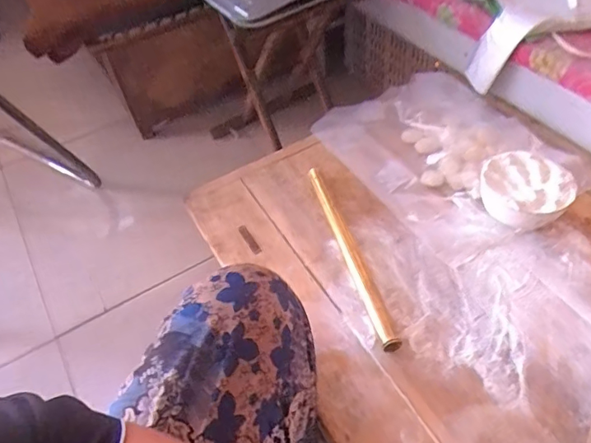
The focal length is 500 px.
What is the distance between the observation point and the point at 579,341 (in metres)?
0.58

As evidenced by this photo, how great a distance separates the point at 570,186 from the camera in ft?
2.14

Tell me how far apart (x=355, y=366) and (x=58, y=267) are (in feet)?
2.72

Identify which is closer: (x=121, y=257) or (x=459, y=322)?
(x=459, y=322)

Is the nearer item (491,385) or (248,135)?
(491,385)

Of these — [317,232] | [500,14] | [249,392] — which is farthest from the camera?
[500,14]

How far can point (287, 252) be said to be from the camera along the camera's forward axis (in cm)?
69.1

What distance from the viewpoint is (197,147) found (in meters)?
1.31

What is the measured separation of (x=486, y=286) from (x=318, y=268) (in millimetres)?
216

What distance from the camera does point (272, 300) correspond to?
1.441 ft

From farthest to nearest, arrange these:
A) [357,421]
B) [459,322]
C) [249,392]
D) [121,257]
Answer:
1. [121,257]
2. [459,322]
3. [357,421]
4. [249,392]

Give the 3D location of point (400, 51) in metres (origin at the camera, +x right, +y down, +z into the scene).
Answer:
(0.253, -0.409, 1.204)

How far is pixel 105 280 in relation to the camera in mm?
1094

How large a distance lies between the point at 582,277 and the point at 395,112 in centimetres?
38.5

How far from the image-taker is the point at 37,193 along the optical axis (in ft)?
4.08

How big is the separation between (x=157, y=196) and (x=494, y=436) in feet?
3.04

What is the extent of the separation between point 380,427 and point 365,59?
103.8 centimetres

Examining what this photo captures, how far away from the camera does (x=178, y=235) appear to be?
1092 millimetres

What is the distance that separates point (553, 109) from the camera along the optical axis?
771 mm

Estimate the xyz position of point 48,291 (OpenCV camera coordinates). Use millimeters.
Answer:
(-548, 156, 1111)

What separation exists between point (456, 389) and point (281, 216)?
0.33m

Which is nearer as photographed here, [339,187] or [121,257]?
[339,187]

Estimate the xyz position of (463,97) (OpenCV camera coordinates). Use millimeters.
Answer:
(308, -226, 914)
